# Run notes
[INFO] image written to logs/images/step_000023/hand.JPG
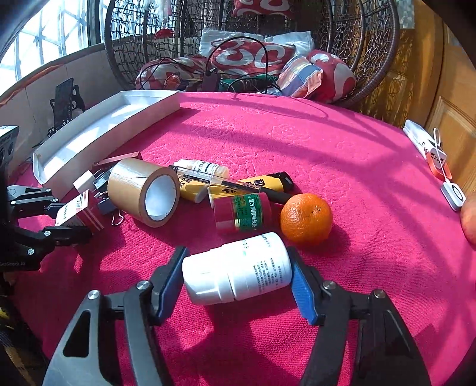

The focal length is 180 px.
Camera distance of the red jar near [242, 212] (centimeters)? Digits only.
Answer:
12.7
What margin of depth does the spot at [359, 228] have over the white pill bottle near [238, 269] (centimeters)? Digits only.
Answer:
5.2
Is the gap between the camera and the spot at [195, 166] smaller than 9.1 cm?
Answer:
No.
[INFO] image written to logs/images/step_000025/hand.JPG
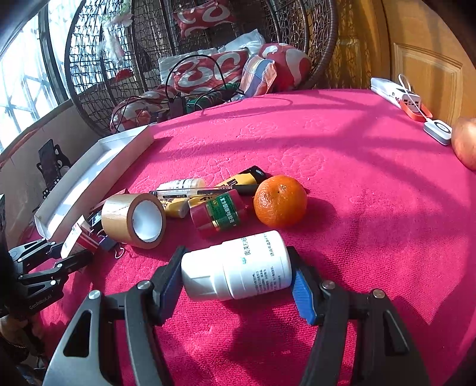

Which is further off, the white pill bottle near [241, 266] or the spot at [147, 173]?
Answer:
spot at [147, 173]
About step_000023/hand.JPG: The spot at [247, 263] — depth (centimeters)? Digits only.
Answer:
9.1
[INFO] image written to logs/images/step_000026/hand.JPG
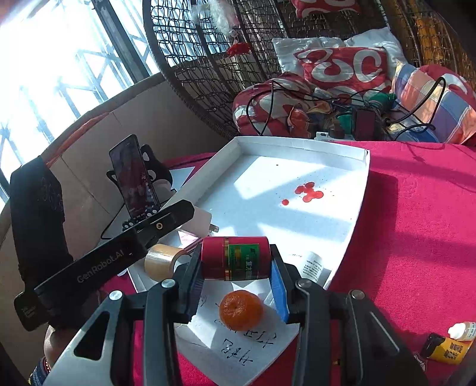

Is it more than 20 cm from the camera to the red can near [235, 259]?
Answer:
No.
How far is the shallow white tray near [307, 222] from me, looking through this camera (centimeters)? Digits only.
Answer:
20.5
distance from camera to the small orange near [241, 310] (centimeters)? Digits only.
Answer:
13.8
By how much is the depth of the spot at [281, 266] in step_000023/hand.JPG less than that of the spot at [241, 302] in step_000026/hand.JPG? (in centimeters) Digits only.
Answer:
5.3
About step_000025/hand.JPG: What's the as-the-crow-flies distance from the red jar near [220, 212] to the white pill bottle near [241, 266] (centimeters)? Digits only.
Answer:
5.4
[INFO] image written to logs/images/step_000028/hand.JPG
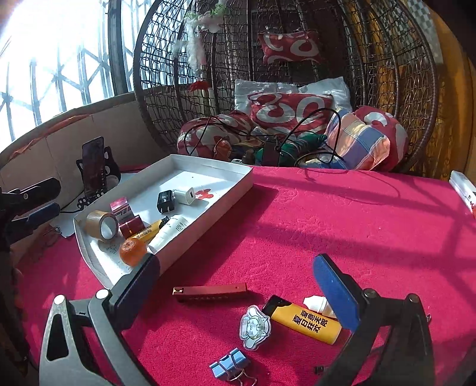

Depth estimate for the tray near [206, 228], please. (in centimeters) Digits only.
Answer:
25.9
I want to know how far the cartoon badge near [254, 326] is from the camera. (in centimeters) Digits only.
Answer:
13.4
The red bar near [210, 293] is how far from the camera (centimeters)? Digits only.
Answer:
16.6
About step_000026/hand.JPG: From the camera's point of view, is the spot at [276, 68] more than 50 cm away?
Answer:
Yes.
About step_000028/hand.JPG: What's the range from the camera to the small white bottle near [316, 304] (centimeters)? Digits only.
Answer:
13.9
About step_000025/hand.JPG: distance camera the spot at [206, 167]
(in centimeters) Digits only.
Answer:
22.8
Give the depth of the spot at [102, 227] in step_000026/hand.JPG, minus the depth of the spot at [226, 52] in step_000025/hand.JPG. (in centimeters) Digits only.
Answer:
-27.3
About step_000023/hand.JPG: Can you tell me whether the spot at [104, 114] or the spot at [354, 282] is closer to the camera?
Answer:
spot at [354, 282]
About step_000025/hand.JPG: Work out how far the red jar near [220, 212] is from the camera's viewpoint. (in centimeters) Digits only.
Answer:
13.5
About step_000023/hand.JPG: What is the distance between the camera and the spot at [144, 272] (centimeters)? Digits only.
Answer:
12.3
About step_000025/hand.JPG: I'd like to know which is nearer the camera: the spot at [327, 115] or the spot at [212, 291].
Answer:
spot at [212, 291]
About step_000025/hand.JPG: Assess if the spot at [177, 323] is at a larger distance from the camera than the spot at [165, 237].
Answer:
No.
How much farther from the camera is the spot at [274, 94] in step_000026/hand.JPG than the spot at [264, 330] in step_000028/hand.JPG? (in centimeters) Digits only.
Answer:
23.4
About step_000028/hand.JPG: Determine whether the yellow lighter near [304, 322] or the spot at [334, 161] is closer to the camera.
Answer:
yellow lighter near [304, 322]
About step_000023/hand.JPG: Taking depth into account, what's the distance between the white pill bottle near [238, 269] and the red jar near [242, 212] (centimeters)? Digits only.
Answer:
4.7
